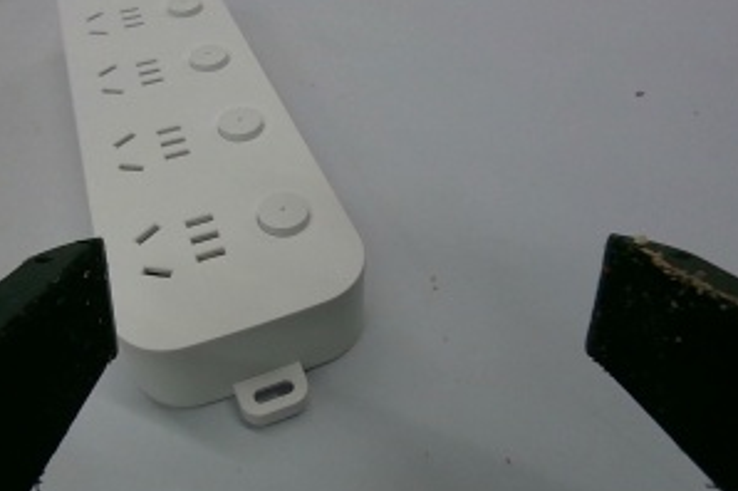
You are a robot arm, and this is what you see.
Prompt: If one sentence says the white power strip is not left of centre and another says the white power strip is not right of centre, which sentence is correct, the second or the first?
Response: The second.

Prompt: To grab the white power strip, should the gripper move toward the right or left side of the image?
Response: Left.

